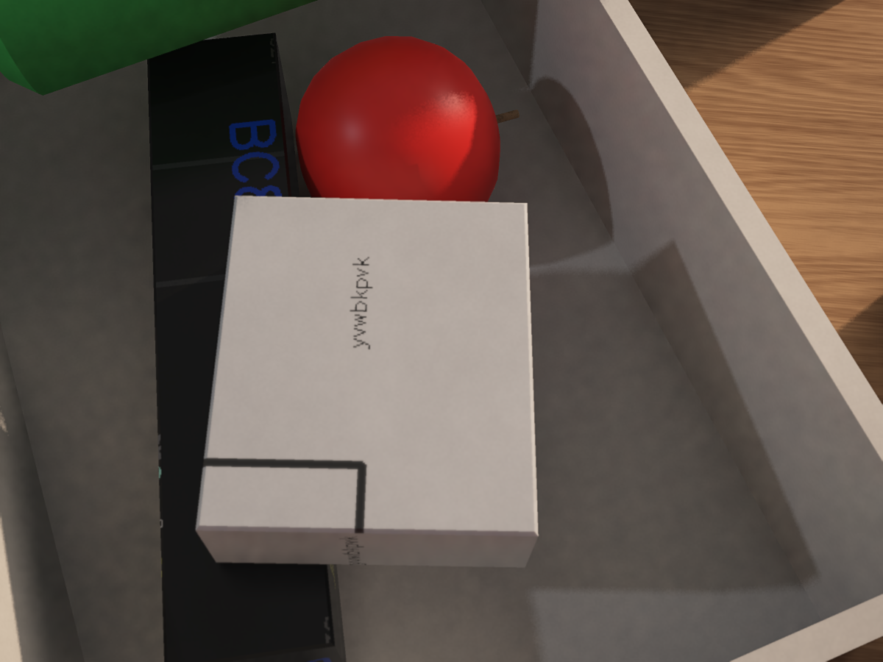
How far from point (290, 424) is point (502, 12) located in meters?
0.192

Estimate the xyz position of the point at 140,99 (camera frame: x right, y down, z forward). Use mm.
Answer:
(-102, -78, 353)

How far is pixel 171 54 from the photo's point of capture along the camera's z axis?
1.004 ft

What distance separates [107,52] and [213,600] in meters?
0.146

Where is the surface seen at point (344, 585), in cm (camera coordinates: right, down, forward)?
(-2.6, 6.9, 28.3)

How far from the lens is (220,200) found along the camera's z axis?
28.4cm

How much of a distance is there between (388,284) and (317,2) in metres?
0.171

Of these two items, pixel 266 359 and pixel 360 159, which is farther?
pixel 360 159

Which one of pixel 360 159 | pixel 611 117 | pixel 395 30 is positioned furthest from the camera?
pixel 395 30

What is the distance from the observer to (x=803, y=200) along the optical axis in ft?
1.123

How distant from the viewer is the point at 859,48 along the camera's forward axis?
37.1 centimetres

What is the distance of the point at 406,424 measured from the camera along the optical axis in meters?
0.227

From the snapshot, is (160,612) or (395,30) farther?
(395,30)

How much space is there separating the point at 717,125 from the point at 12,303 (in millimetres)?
236

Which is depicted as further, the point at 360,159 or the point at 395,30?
the point at 395,30

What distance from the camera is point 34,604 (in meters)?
0.247

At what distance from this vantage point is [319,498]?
21.9 cm

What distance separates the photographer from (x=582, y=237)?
332mm

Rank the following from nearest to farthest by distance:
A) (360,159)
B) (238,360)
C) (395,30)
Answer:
(238,360), (360,159), (395,30)

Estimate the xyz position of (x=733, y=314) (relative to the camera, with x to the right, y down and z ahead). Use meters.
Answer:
(0.075, -0.004, 0.268)

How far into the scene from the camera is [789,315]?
0.792 feet

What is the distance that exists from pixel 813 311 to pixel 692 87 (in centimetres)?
14.6
